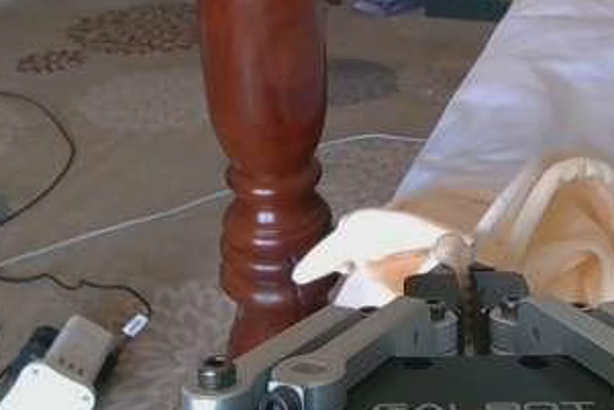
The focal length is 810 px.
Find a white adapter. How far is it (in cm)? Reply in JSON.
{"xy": [47, 402], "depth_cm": 104.6}
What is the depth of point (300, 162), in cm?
64.6
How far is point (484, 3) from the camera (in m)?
2.90
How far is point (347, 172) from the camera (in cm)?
180.3
